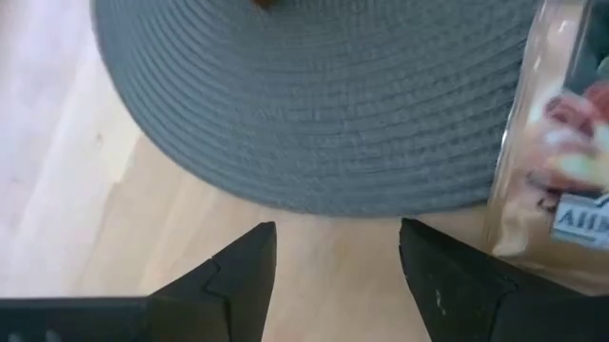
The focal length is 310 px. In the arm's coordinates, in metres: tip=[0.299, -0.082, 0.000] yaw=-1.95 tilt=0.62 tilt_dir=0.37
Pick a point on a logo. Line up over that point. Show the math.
Logo: at (580, 227)
Spot straight below the gripper: (352, 224)
Gap right in the image ~ 0.072 m
Gap up in the image ~ 0.001 m
Image right, in the arm's axes = (cos(yaw), sin(yaw)) = (cos(-1.95), sin(-1.95)) = (-0.370, -0.929)
Image up, in the arm's axes = (-sin(yaw), cos(yaw)) = (0.929, -0.370)
Move = gap right * image right + gap up * image up = 0.072 * (-0.370, -0.929) + 0.001 * (0.929, -0.370) = (-0.026, -0.067) m
Goal = tip + move = (0.299, -0.082) + (-0.026, -0.067) = (0.273, -0.149) m
Distance to move = sqrt((-0.026)**2 + (-0.067)**2) = 0.072 m
Lined up before moving (within 0.02 m)? 0.072 >= 0.02, so no
